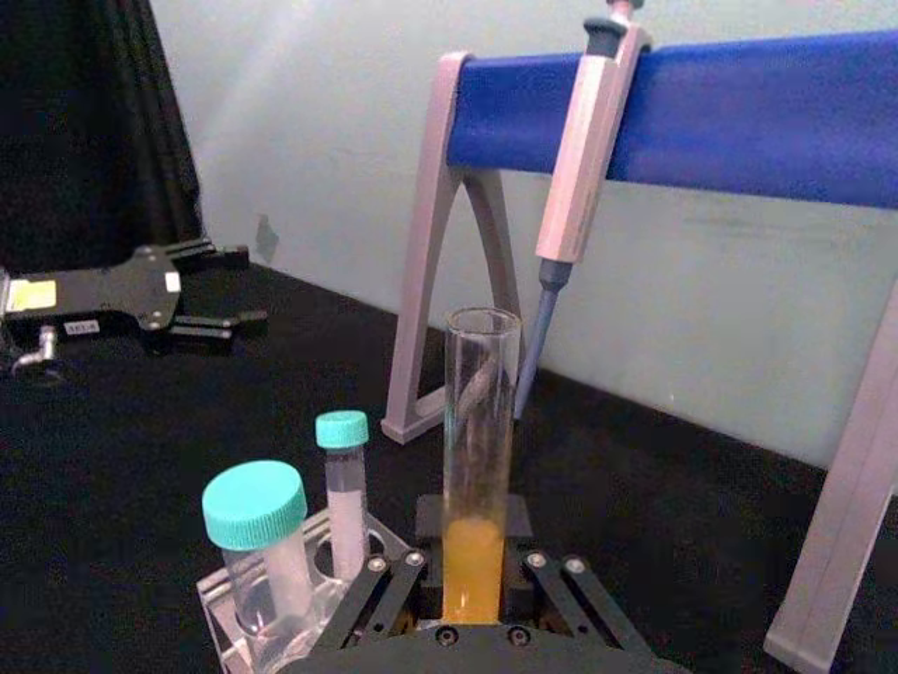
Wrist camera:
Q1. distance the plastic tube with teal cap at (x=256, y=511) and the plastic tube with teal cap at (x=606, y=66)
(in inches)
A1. About 9.7 in.

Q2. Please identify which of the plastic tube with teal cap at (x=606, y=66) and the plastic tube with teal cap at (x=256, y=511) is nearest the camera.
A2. The plastic tube with teal cap at (x=256, y=511).

